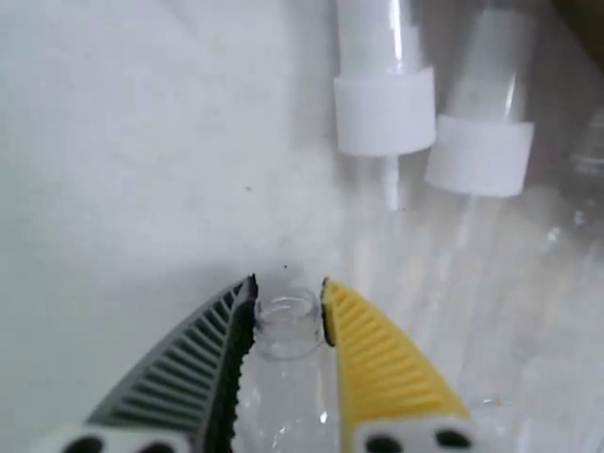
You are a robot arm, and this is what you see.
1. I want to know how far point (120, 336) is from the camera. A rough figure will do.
Roughly 0.16 meters
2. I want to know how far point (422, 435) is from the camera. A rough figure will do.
Roughly 0.08 meters
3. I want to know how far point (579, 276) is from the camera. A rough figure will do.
Roughly 0.15 meters
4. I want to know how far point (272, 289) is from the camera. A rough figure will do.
Roughly 0.15 meters
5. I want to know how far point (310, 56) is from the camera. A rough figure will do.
Roughly 0.12 meters
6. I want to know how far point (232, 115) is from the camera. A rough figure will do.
Roughly 0.12 meters
